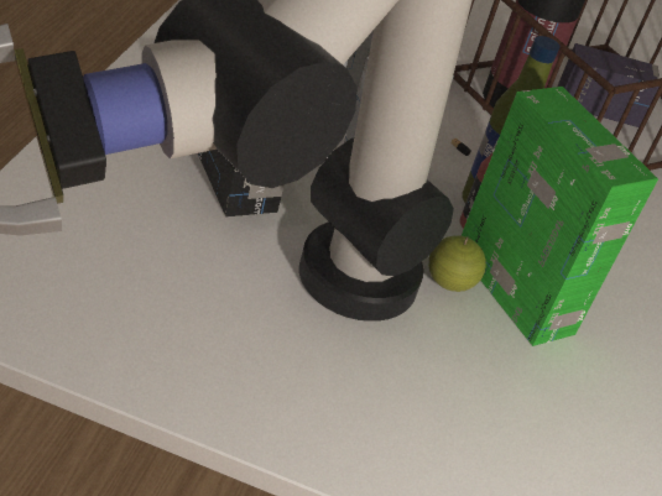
Of pixel column 58, row 481 and pixel column 213, row 160, the one in front from the camera's view is pixel column 213, row 160.
Relative to the camera, the box near column 554, row 212 sits at a depth of 104.6 cm.
Between pixel column 124, row 160 and pixel column 379, row 207, the one that comes first in depth is pixel column 379, row 207.
Pixel column 55, row 291 sits 102.9 cm from the camera.
The range from the camera to pixel column 451, row 171 is 133.2 cm.
Looking through the camera, pixel column 525, row 292 is about 111.0 cm away.
